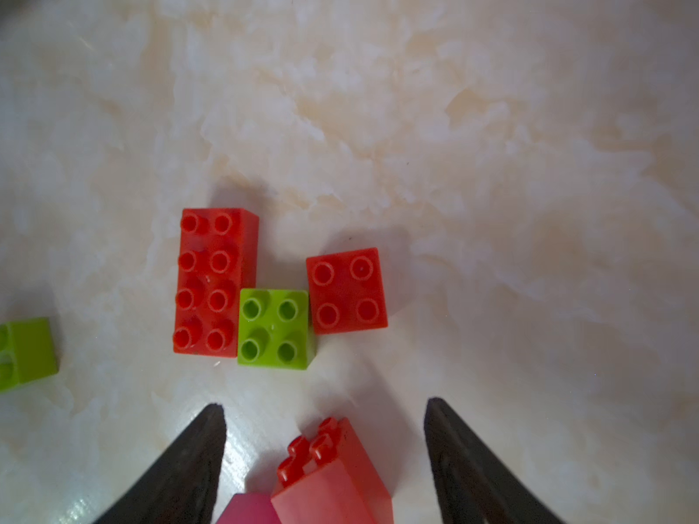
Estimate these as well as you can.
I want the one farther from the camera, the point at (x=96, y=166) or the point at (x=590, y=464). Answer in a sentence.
Between the point at (x=96, y=166) and the point at (x=590, y=464), the more distant from the lens is the point at (x=96, y=166).
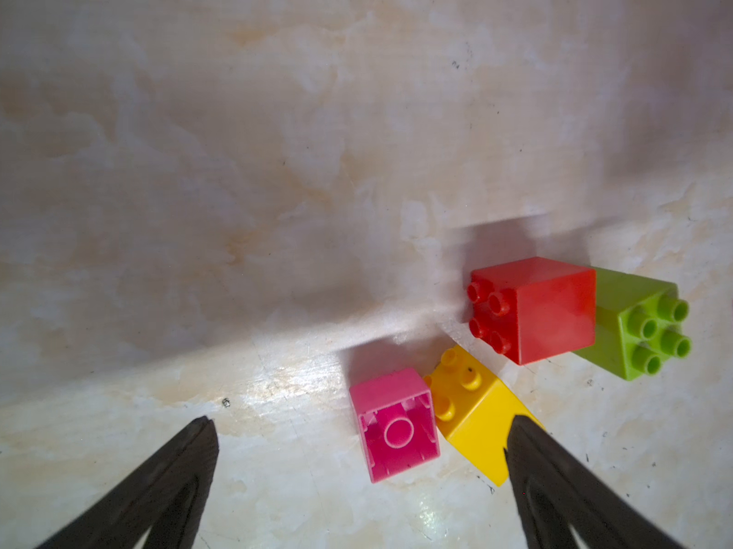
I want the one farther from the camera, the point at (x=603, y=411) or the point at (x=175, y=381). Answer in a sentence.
Between the point at (x=603, y=411) and the point at (x=175, y=381), the more distant from the lens is the point at (x=603, y=411).
